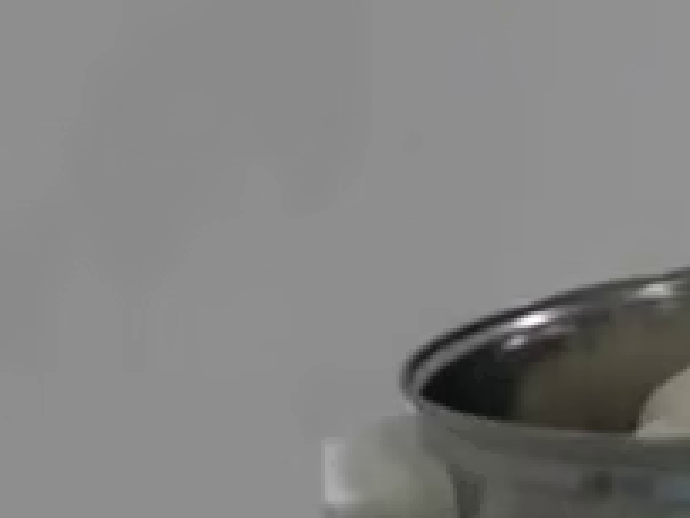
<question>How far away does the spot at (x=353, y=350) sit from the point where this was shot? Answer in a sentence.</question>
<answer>The z-distance from the camera to the spot at (x=353, y=350) is 68.2 centimeters.</answer>
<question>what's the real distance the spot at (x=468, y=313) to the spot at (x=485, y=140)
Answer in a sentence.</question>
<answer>The vector from the spot at (x=468, y=313) to the spot at (x=485, y=140) has a length of 10.5 centimeters.</answer>
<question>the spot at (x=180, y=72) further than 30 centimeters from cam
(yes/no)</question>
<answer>yes</answer>
